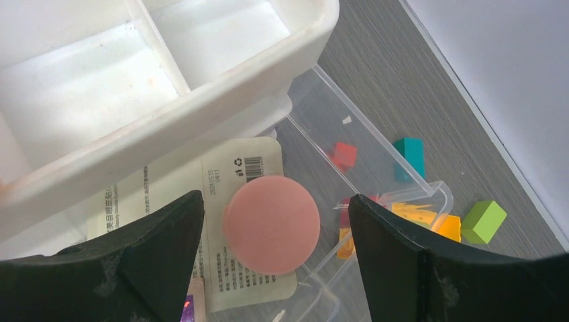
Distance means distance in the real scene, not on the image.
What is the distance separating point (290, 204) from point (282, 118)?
64 mm

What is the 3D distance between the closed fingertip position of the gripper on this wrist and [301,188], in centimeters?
2.5

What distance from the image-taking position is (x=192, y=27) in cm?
13.0

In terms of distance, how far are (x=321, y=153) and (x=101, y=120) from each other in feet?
0.835

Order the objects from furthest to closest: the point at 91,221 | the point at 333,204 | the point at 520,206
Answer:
the point at 520,206
the point at 333,204
the point at 91,221

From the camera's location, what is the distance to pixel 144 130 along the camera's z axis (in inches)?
3.84

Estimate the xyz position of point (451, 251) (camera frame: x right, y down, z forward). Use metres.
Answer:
(0.043, 0.022, 0.073)

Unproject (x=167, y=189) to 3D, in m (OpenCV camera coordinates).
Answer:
(-0.065, 0.014, 0.166)

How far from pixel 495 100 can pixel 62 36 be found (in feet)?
1.597

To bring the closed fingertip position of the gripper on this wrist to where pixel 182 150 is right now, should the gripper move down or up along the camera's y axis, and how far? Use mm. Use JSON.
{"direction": "up", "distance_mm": 26}

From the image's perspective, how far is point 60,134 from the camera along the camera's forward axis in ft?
0.360

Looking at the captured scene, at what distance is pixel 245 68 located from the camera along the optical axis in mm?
108

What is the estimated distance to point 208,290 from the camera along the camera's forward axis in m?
0.161

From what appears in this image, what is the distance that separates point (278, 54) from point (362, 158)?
0.794 feet

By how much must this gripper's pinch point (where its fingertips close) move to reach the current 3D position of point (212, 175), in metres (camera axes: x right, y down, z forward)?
(-0.038, -0.012, 0.024)

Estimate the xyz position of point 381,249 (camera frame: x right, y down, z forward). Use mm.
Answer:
(36, 30, 103)

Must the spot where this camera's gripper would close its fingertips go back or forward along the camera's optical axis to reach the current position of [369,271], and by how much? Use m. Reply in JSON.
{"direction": "back", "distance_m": 0.033}

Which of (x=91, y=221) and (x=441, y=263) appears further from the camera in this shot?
(x=91, y=221)

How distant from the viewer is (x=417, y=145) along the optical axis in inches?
13.68

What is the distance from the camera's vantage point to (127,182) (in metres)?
0.162

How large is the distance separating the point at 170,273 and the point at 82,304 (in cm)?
4.8

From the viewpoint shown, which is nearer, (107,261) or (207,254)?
(107,261)

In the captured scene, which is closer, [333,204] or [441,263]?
[441,263]

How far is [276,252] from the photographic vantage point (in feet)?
0.526

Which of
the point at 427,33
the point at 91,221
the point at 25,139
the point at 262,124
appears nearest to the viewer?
the point at 25,139

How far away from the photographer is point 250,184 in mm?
164
